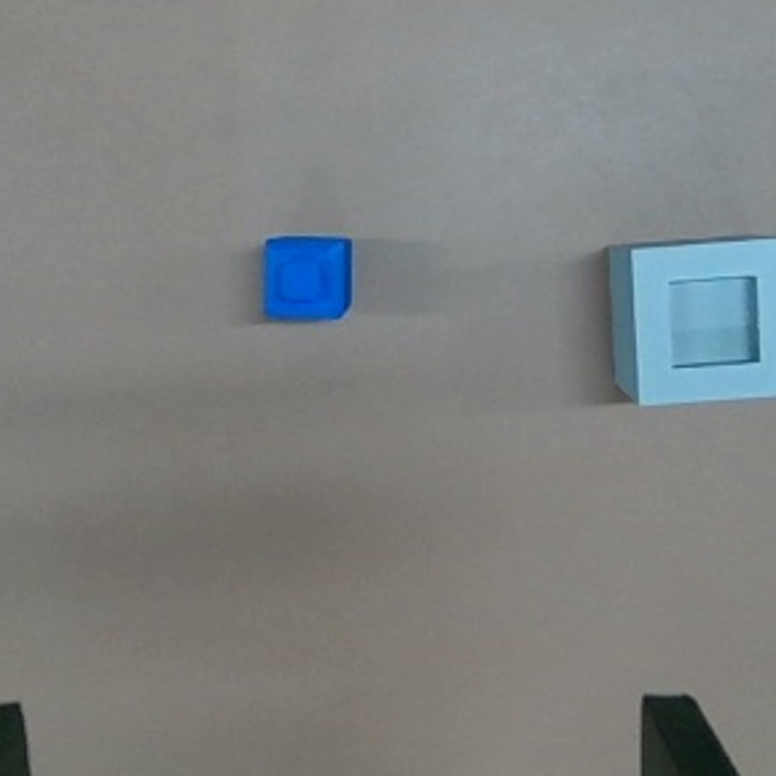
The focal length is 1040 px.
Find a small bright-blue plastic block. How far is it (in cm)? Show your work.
Location: (304, 267)
Edge pixels: (264, 279), (350, 279)
Size in the image = 350 - 264 = 86 px
Physical size: about 4.9 cm
Distance from the camera = focal length * physical size / size in the image = 1040 * 4.9 / 86 = 59.3 cm
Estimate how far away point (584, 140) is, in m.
0.656
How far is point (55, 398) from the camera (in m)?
0.683
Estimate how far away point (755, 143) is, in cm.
65.3
